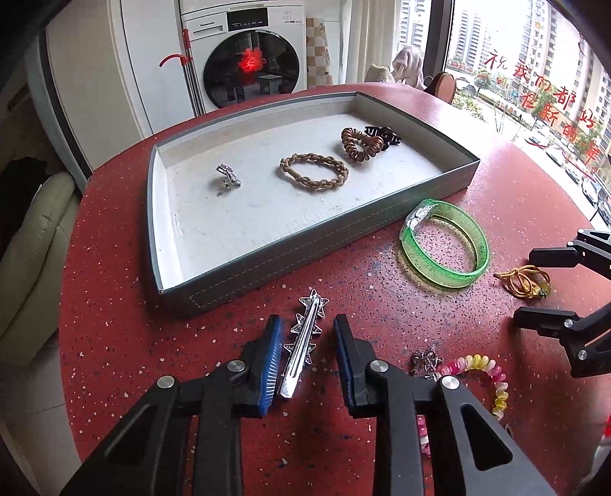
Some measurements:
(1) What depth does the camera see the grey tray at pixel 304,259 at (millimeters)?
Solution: 144mm
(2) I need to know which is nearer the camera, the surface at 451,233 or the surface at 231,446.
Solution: The surface at 231,446
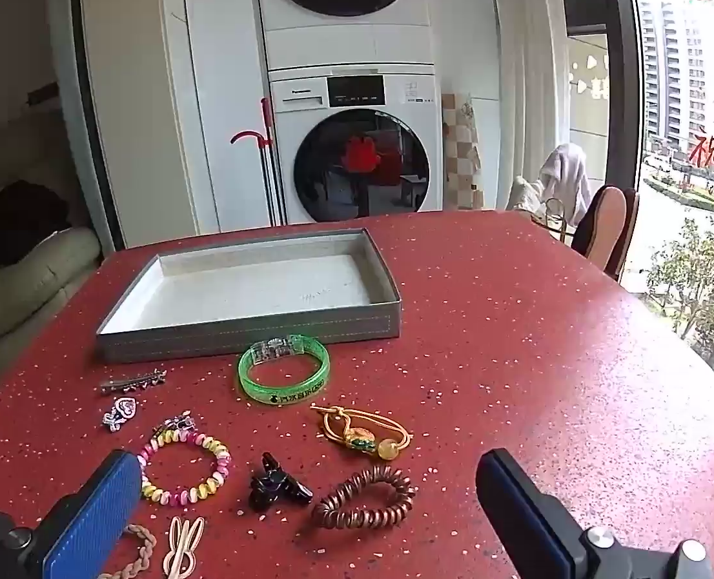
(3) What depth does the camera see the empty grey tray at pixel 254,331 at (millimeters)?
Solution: 335mm
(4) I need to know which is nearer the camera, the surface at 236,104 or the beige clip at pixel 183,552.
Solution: The beige clip at pixel 183,552
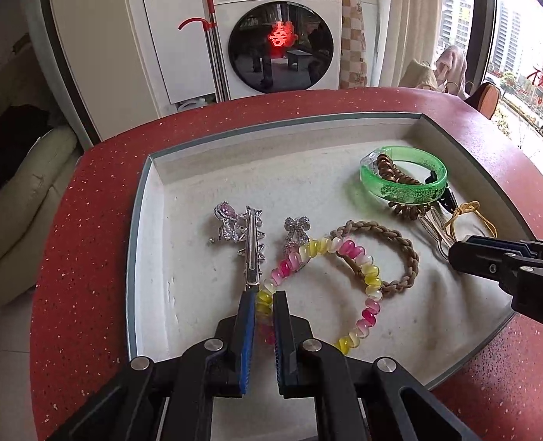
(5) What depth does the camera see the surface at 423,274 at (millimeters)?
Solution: 134mm
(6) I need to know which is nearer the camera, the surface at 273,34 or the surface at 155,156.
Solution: The surface at 155,156
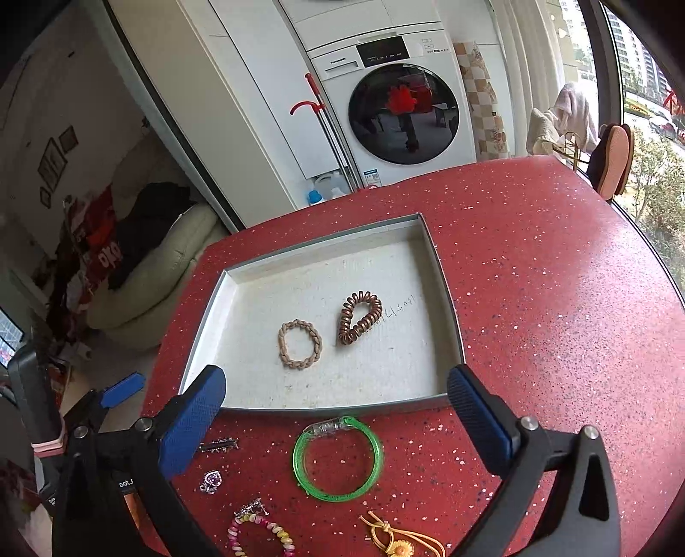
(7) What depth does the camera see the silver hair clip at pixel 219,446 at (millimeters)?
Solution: 223mm
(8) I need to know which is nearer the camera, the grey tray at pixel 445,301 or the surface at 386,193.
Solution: The grey tray at pixel 445,301
